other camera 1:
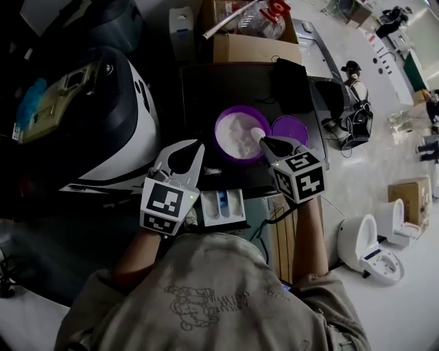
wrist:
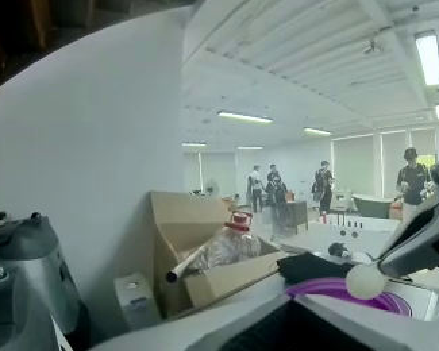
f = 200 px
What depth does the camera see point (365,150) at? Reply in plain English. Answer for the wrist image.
It's about 3.44 m away.
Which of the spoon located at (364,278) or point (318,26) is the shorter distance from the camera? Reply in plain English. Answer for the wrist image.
The spoon located at (364,278), it seems.
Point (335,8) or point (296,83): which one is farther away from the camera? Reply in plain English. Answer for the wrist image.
Point (296,83) is farther.
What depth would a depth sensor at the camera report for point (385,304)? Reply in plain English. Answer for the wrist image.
It's about 0.17 m away.
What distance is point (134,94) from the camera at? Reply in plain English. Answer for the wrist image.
Estimated at 1.28 m.
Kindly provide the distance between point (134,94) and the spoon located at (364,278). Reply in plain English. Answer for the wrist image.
Looks like 1.44 m.
